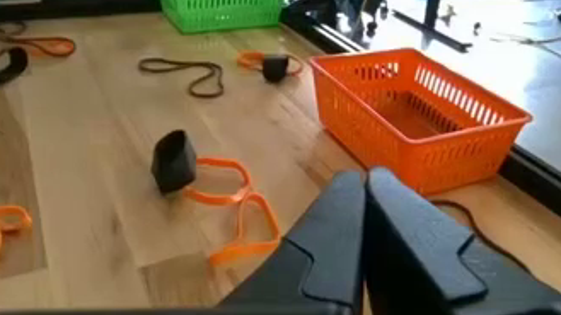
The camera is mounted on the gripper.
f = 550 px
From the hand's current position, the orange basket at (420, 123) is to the right.
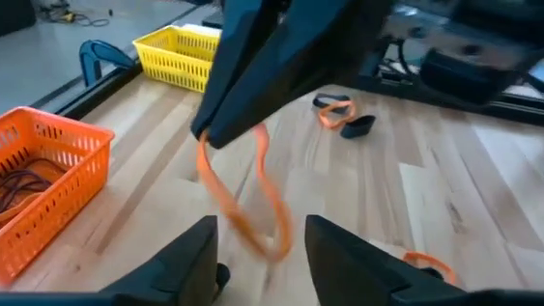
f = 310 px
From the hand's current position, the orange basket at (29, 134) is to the left.
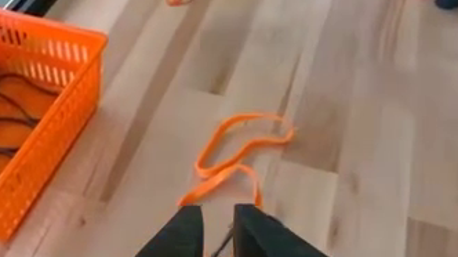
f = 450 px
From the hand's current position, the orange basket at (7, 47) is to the left.
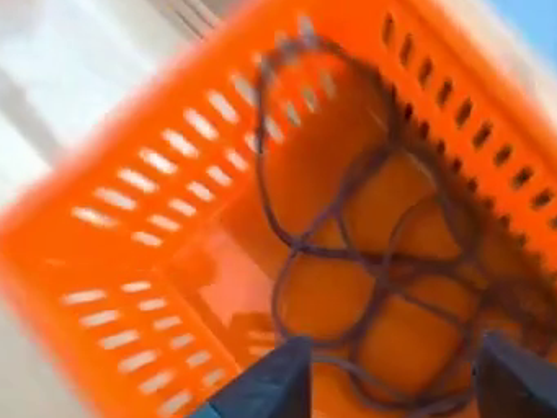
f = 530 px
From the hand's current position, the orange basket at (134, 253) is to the left.
